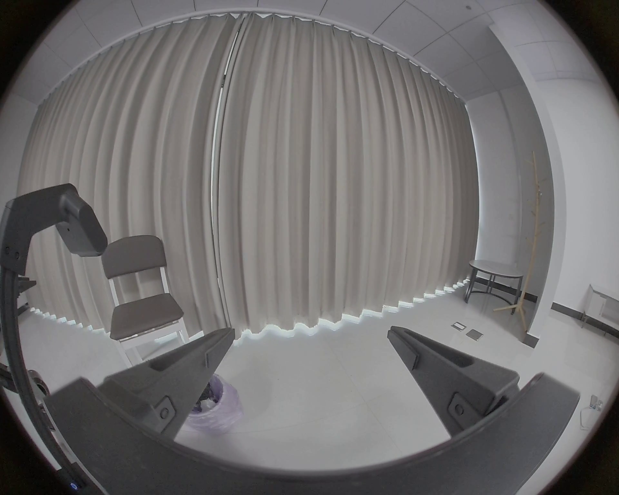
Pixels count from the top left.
The estimated depth of the surface at (358, 202) from the camera is 108.8 centimeters.
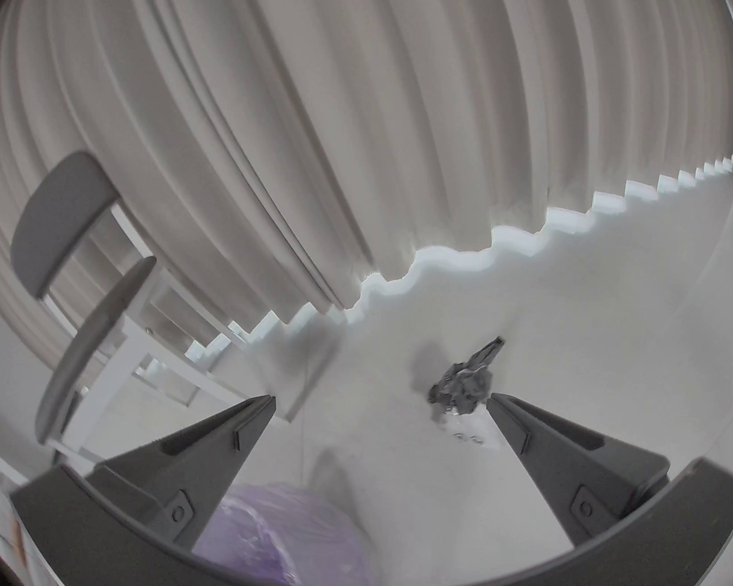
The estimated depth of the surface at (534, 222) from the camera is 49.7 centimeters.
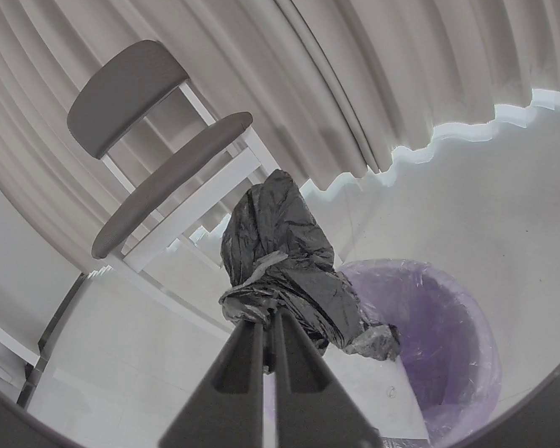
The estimated depth of the surface at (364, 248) from the camera is 59.2 centimeters.
